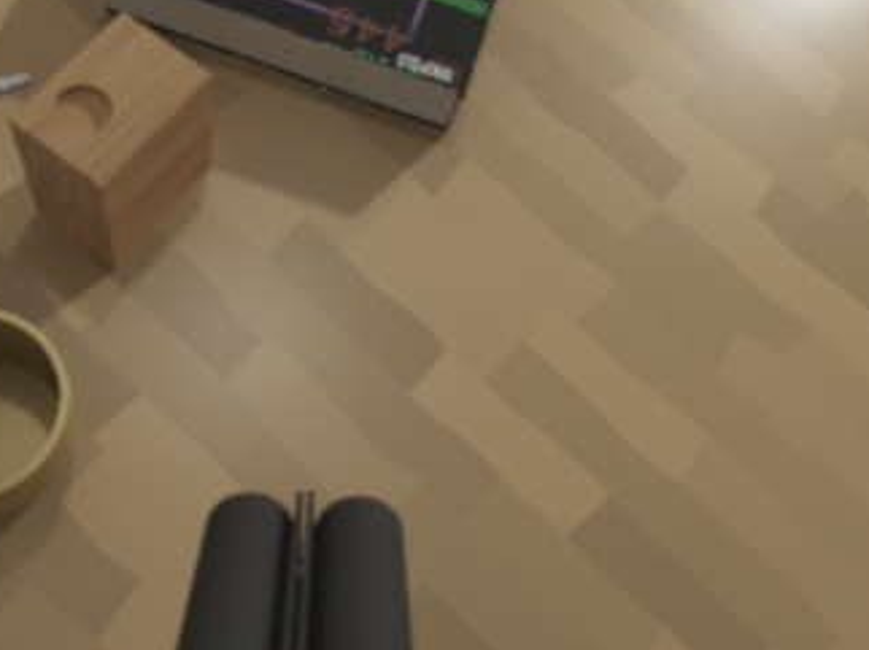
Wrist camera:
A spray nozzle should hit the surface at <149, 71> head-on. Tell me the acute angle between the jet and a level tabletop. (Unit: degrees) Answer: roughly 90°
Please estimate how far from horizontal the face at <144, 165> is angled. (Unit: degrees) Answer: roughly 89°
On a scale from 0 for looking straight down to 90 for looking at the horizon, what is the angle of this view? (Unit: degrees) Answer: roughly 23°
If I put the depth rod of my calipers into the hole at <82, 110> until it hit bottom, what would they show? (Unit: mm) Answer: roughly 4 mm
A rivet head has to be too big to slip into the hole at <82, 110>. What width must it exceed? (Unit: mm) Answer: roughly 22 mm
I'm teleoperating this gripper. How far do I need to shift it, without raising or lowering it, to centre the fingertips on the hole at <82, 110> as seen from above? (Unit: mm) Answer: roughly 195 mm
